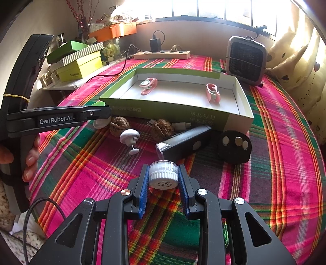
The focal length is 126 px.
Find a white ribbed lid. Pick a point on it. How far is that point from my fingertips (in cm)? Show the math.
Where the fingertips would meet: pixel (163, 171), depth ~ 12.9 cm
White ribbed lid: pixel (163, 176), depth ~ 10.0 cm
Forward = object depth - fingertip depth = 10.0 - 12.9 = -2.9 cm
Right of the fingertips ~ 0.0 cm
Down from the fingertips ~ -0.4 cm
Total distance = sqrt(forward**2 + right**2 + down**2) = sqrt((-2.9)**2 + 0.0**2 + (-0.4)**2) = 2.9 cm
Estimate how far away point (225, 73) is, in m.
0.325
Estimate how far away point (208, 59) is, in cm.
44.3
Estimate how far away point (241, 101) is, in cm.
18.1
